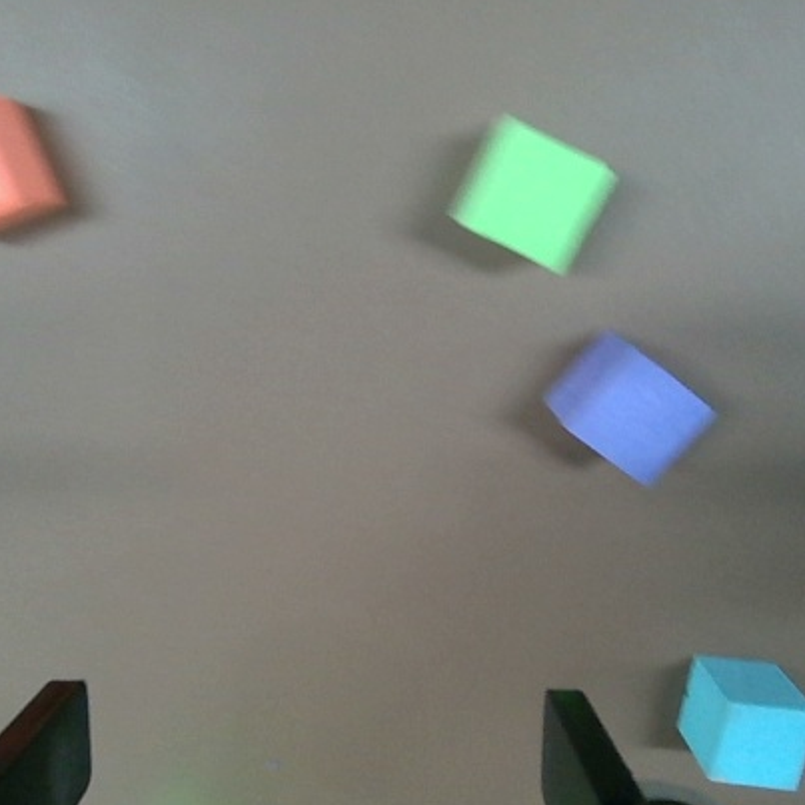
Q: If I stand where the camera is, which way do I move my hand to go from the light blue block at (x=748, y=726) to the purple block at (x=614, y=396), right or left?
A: left
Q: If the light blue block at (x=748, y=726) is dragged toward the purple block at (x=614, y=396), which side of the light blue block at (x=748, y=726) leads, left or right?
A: left
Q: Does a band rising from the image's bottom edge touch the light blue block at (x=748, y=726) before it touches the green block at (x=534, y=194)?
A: yes
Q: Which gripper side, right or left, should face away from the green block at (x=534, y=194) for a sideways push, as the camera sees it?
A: left
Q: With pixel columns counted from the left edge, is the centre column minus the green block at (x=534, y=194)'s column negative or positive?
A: negative
